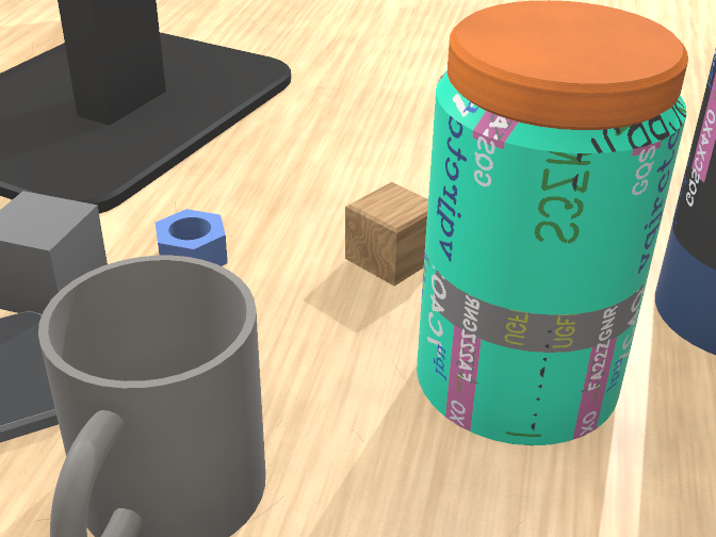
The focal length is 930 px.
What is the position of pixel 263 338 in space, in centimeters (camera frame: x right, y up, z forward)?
(-4.1, -3.1, 40.9)

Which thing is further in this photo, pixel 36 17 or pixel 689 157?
pixel 36 17

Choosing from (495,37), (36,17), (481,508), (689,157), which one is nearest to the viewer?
(495,37)

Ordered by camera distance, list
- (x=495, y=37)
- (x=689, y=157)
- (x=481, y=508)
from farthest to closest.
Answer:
1. (x=689, y=157)
2. (x=481, y=508)
3. (x=495, y=37)

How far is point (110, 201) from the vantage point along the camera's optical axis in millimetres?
489

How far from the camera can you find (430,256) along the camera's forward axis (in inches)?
13.34

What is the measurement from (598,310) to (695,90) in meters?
0.369

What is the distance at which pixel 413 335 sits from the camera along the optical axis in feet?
1.353

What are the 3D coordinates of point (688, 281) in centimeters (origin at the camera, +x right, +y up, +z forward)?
(14.1, -0.6, 40.1)

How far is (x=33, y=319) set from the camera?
1.324 feet

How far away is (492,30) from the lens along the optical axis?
0.307 metres

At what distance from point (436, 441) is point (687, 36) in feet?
1.566

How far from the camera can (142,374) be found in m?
0.348

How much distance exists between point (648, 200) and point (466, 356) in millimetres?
85

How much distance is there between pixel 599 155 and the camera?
0.920ft

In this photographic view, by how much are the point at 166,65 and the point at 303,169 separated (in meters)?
0.158

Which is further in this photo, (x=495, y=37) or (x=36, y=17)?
(x=36, y=17)

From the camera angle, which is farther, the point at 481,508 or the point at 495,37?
the point at 481,508

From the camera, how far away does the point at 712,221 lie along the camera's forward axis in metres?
0.380

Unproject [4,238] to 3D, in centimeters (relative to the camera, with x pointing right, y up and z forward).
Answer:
(-15.2, 1.3, 39.9)

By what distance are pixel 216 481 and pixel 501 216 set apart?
12.5 cm

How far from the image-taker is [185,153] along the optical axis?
21.14 inches

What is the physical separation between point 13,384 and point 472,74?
218mm
